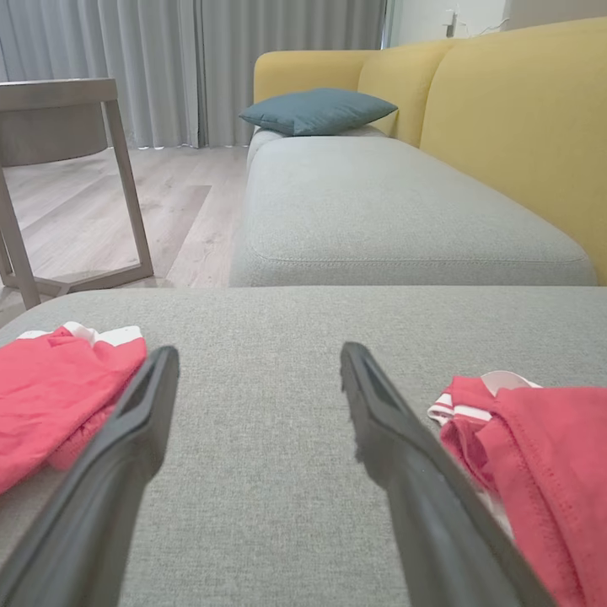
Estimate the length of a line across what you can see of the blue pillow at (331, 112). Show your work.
Actual size ~ 61.8 cm
Edge pixels: (244, 112), (392, 112)
Apparent size = 392 - 244 = 148 px
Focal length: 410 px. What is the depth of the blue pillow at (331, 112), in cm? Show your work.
Distance from the camera = focal length * actual size / apparent size = 410 * 61.8 / 148 = 171.2 cm
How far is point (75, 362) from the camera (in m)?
0.27
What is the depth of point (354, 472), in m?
0.23
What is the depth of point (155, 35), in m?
3.18
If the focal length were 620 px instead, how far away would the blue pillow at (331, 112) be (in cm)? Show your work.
Distance from the camera = focal length * actual size / apparent size = 620 * 61.8 / 148 = 258.9 cm
